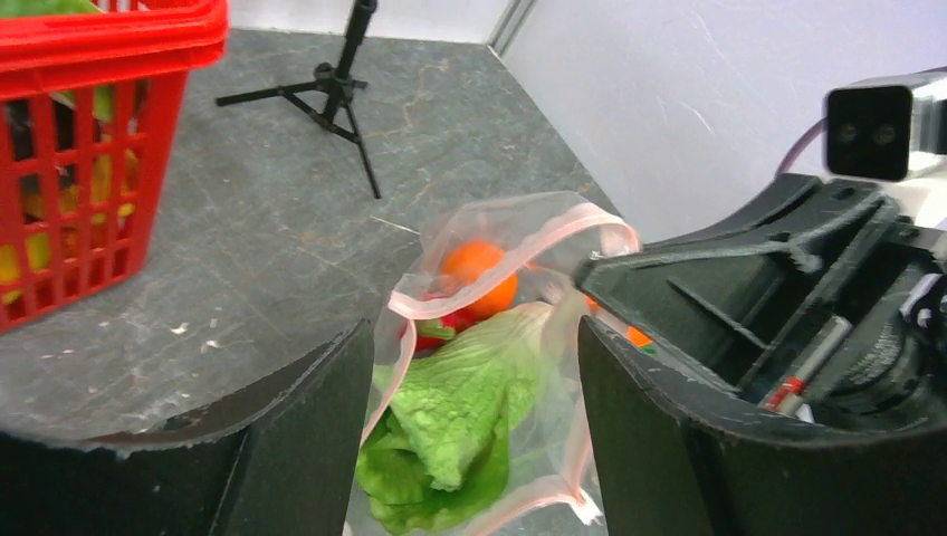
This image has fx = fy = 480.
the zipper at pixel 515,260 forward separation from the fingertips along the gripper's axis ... 4.2 centimeters
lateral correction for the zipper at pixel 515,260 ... right
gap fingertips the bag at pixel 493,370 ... 11.9 centimeters
